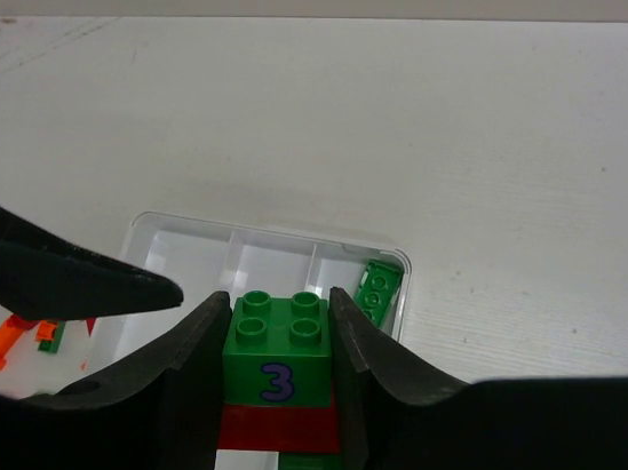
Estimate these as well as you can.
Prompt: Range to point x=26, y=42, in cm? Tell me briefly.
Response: 61.7 cm from the camera.

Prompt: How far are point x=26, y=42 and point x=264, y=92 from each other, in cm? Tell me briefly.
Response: Around 37.8 cm, point to point.

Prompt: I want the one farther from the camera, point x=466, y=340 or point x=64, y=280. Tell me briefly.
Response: That's point x=466, y=340.

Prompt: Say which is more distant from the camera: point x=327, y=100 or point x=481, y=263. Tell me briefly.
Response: It would be point x=327, y=100.

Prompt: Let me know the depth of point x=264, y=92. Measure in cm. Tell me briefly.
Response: It's about 51.5 cm away.

